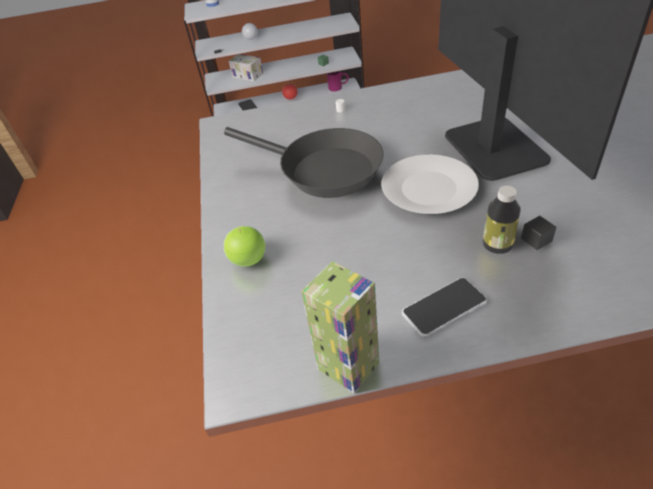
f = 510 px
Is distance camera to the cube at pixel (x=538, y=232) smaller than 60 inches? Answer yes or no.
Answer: Yes.
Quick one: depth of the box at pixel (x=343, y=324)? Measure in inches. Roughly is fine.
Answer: About 27 inches.
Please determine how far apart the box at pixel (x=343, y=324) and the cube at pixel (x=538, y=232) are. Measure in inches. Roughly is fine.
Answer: About 19 inches.
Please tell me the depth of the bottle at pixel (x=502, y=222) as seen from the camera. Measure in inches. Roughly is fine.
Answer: About 36 inches.
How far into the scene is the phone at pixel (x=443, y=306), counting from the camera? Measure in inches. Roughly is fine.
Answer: About 35 inches.
